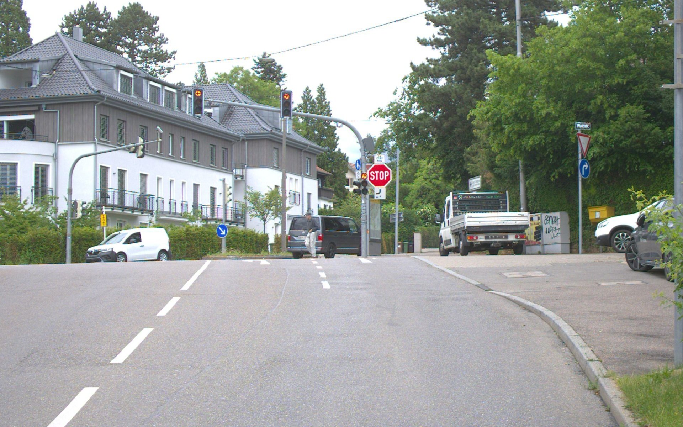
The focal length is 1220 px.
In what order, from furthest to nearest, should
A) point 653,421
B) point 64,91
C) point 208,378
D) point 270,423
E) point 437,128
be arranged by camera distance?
1. point 64,91
2. point 437,128
3. point 208,378
4. point 270,423
5. point 653,421

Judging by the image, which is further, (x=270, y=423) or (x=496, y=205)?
(x=496, y=205)

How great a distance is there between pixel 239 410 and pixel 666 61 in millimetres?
31091

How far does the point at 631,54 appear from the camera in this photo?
124 feet

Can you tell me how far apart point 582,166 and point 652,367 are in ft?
96.8

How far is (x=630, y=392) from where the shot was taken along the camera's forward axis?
30.1ft

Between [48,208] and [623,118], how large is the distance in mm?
41375

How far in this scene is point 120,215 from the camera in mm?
62022

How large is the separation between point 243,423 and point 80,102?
214ft

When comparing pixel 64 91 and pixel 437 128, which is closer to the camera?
pixel 437 128

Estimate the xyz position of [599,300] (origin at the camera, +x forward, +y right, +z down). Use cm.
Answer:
(1799, 384, 133)

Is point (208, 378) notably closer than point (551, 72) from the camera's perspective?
Yes

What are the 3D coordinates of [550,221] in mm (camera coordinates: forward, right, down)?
(42613, 7369, 437)

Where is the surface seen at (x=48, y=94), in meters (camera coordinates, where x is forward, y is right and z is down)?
(72.01, -17.17, -6.70)

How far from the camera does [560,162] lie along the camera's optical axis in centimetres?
4040

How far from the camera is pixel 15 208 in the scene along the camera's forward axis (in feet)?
216

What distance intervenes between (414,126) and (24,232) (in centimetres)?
2282

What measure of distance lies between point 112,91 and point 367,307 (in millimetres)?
55337

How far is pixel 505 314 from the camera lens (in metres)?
16.5

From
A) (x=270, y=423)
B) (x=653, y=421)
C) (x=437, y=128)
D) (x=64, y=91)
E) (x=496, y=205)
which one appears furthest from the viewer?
(x=64, y=91)

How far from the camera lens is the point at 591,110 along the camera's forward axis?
1541 inches

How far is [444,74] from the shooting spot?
53733mm

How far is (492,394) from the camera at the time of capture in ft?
32.1
